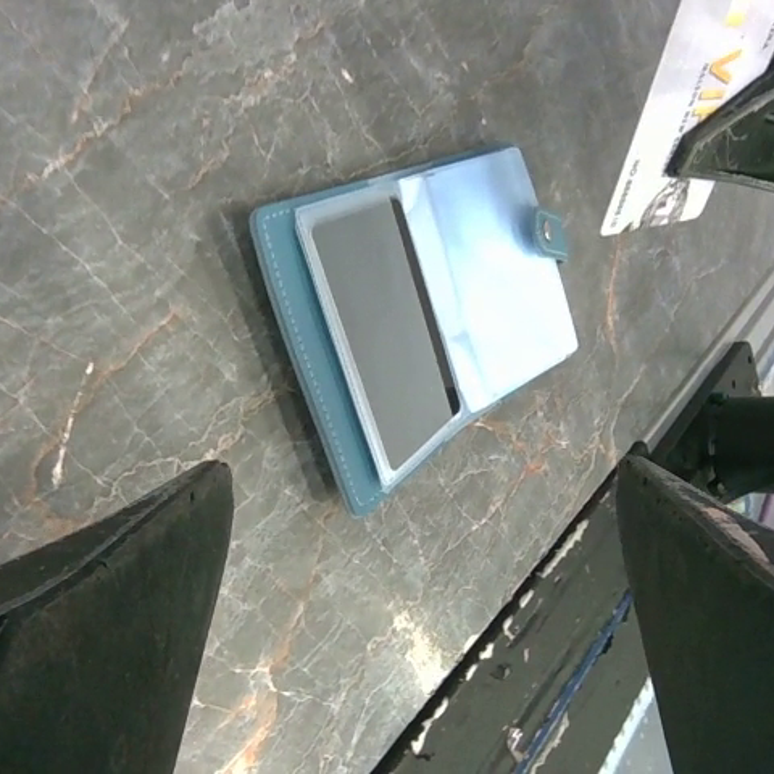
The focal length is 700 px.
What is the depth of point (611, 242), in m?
0.392
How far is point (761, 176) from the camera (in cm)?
25.7
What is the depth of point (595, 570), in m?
0.363
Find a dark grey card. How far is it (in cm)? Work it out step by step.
Pixel: (365, 249)
Edge pixels: (352, 212), (425, 441)
Size in the image = sqrt((425 - 352)^2 + (441 - 212)^2) = 240 px
Actual size ≈ 8.4 cm
Depth = focal length * actual size / size in the image = 700 * 8.4 / 240 = 24.5 cm
